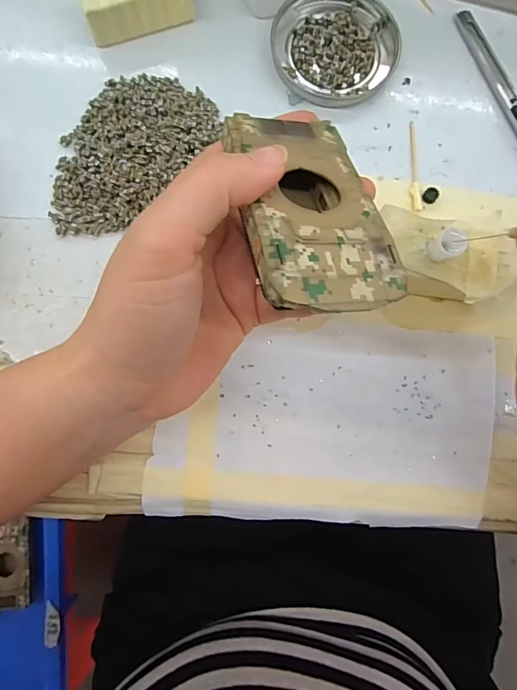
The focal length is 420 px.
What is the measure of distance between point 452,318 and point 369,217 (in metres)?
0.120

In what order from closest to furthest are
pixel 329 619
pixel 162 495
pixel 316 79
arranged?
pixel 162 495 → pixel 316 79 → pixel 329 619

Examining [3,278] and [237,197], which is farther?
[3,278]

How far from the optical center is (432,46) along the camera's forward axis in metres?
0.265

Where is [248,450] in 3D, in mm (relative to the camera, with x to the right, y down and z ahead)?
(-5, 58, 233)

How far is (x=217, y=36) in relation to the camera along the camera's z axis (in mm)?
263

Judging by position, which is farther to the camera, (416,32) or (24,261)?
(416,32)

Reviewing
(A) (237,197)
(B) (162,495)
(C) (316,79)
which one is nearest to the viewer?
(A) (237,197)

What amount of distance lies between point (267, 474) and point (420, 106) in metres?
0.245

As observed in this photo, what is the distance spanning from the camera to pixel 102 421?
6.39 inches

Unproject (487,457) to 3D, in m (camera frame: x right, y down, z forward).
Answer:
(0.128, 0.062, 0.236)

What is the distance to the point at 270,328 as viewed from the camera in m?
0.240

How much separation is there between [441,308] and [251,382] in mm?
120

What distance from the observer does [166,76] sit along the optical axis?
256 mm

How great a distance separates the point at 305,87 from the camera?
0.258m

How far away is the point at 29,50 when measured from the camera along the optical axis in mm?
256

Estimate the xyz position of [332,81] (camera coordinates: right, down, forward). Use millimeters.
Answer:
(47, -165, 259)

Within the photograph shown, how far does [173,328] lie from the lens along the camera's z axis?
0.149 m

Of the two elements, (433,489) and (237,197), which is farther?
(433,489)

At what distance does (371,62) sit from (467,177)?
0.096m

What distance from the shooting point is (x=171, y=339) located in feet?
0.495

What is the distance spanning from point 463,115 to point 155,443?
0.274 metres

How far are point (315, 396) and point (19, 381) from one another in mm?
145
